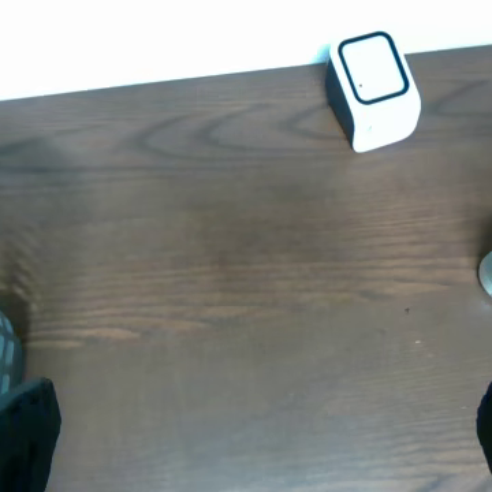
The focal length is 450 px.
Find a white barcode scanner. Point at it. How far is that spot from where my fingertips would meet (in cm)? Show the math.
Where the fingertips would meet: pixel (260, 403), depth: about 9.5 cm
White barcode scanner: pixel (373, 94), depth: about 52.4 cm
Ahead = object depth - fingertip depth = 52.4 - 9.5 = 42.9 cm
Right of the fingertips: about 12.9 cm
Down from the fingertips: about -21.3 cm
Straight-line distance = sqrt(ahead^2 + right^2 + down^2) = sqrt(42.9^2 + 12.9^2 + (-21.3)^2) = 49.6 cm
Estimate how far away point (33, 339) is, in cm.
47.3
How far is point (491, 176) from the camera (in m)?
0.558
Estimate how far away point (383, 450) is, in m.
0.431
